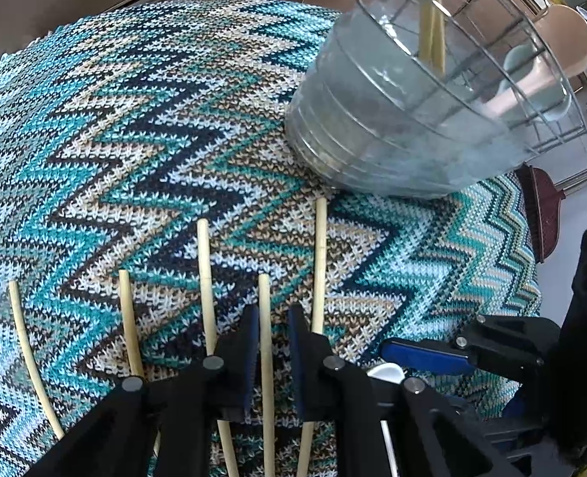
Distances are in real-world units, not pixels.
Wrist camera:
- If I drew a straight line from the point at (x=395, y=200) to the point at (x=383, y=64), how long would it be?
- roughly 10.4 centimeters
- distance the point at (x=460, y=193) and the point at (x=188, y=59)
- roughly 23.4 centimeters
- Please verify whether the lens is less than 8.8 centimeters from the point at (x=207, y=123). True or false?
- false
- What is the distance between the point at (x=408, y=178) and the point at (x=156, y=197), measured point to point?
- roughly 13.2 centimeters
- What's the distance from my viewpoint to the point at (x=188, y=59)?
- roughly 14.0 centimeters
- Say how much deeper the point at (x=408, y=178) sits than the point at (x=383, y=64).
- roughly 6.1 centimeters
- Give me the range from the camera to the point at (x=460, y=193).
- roughly 19.2 centimeters
